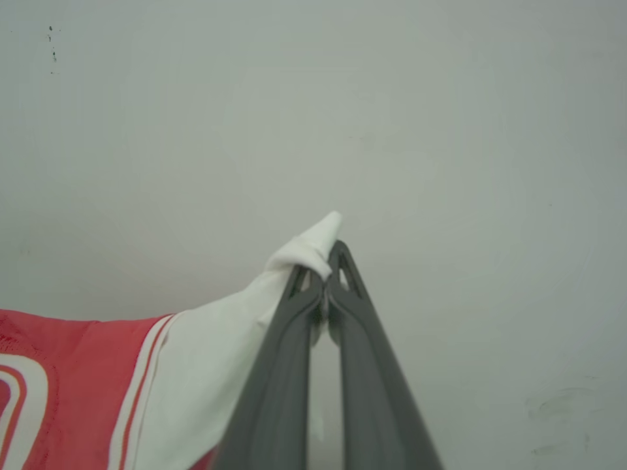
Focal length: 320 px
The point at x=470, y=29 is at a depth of thirty-four centimetres.
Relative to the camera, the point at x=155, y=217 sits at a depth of forty-four centimetres.
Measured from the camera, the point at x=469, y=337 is forty-three centimetres away.
